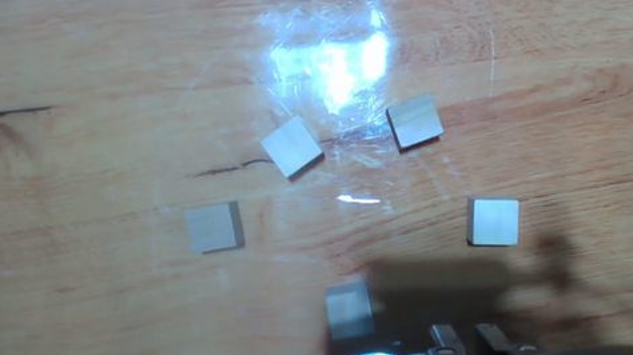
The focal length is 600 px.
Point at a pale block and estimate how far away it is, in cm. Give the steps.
Location: (493, 211)
Endpoints: (468, 221), (518, 221)
Span in the image = 518 − 468 = 50 px
Physical span ≈ 3.3 cm
Distance = focal length × physical span / span in the image = 600 × 3.3 / 50 = 39.6 cm
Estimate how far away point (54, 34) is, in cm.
41.3
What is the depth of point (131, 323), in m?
0.431
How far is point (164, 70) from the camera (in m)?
0.417
